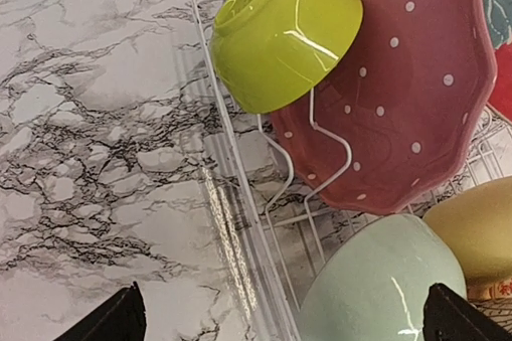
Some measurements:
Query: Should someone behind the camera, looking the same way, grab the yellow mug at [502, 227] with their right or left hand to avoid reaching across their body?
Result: right
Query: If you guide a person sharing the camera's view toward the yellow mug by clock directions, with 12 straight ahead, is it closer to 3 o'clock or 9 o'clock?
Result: 3 o'clock
